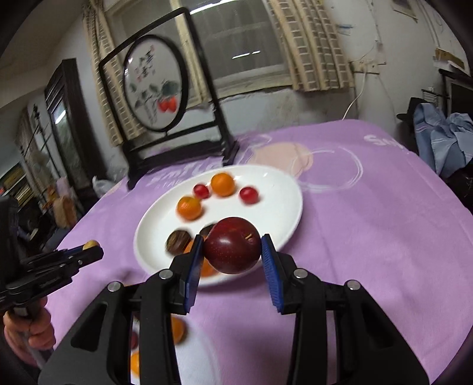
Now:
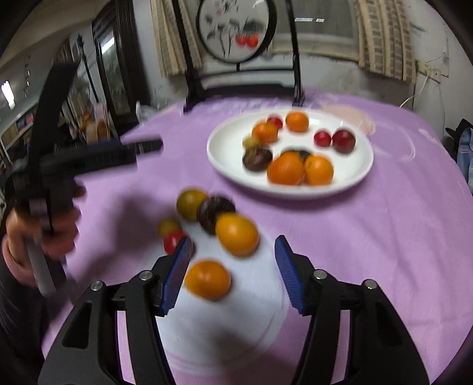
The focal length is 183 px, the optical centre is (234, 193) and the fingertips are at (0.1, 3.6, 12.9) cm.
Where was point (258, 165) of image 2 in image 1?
[179, 250]
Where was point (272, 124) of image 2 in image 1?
[196, 194]
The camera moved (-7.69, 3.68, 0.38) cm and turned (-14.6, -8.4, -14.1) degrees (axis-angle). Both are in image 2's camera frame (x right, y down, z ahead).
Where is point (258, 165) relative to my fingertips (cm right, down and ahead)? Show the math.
Same point in image 1: (179, 250)
Lens distortion: too large to triangulate
Depth ≈ 23.2 cm
Right of the camera = (x - centre x) × depth / focal length = (258 - 234) × 23.2 / 183 = 3.0 cm
Down from the camera = (y - centre y) × depth / focal length = (165 - 193) × 23.2 / 183 = -3.5 cm
From the fingertips = (right, down, depth) - fingertips = (3.0, -3.5, 23.2) - (0.1, 3.6, 12.9) = (2.9, -7.1, 10.3) cm
Would the fingertips close on that exact spot? no
